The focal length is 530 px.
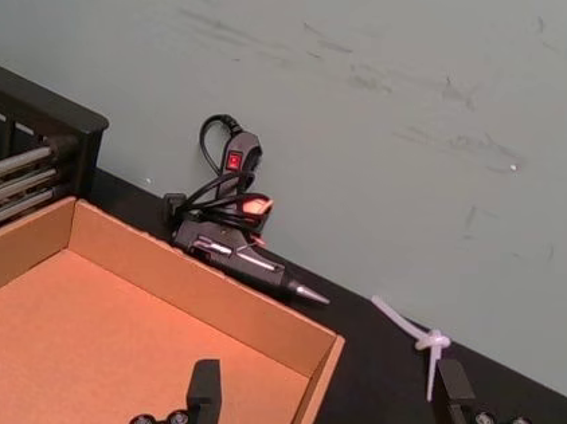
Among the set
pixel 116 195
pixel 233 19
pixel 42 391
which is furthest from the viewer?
pixel 116 195

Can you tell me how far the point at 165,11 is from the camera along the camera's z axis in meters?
0.411

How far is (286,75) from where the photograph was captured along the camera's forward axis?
1.293 feet

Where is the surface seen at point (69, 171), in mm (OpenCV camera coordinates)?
(-137, -26, 345)

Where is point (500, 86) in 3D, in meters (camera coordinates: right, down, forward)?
(0.144, -0.084, 0.345)

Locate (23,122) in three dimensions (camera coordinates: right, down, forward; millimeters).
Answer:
(-170, -58, 353)

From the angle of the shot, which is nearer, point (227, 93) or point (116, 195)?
point (227, 93)

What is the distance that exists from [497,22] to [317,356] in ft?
0.795

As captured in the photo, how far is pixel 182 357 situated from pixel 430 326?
0.210 m

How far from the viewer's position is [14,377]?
0.890 ft

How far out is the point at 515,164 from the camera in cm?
35.9

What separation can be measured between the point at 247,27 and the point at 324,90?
0.241 ft

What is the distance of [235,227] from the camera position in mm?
393

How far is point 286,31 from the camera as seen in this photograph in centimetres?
38.3

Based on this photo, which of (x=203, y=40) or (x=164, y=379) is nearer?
(x=164, y=379)

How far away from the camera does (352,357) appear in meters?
0.371

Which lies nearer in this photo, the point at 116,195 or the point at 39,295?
the point at 39,295

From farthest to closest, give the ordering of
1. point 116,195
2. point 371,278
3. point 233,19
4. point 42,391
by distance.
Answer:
point 116,195, point 371,278, point 233,19, point 42,391

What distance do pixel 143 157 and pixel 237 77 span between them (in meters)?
0.118

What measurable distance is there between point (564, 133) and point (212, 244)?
25.5 cm

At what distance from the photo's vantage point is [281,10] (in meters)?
0.379

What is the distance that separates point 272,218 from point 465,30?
8.07 inches

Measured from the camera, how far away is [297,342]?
1.091ft
